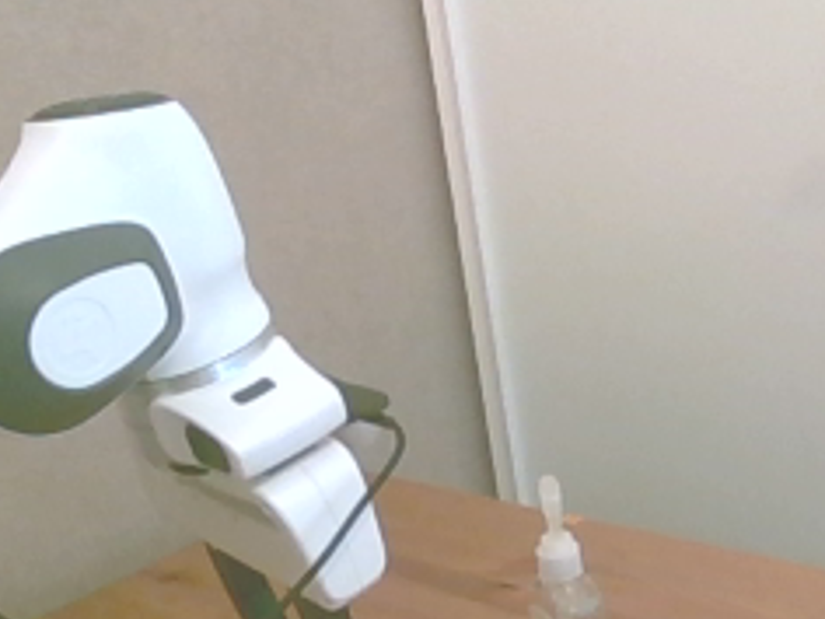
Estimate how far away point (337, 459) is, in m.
0.671
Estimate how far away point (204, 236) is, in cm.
65.9
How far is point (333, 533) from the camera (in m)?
0.666
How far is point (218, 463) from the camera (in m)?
0.659
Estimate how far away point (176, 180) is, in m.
0.647
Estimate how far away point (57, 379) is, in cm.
58.8
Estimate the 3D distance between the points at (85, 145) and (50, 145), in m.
0.016
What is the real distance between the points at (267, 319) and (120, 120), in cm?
12.6
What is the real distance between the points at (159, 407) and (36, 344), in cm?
10.0
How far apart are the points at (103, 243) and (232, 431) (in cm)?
10.8
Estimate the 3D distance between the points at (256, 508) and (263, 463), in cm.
5.9
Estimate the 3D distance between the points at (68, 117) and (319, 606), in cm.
27.5
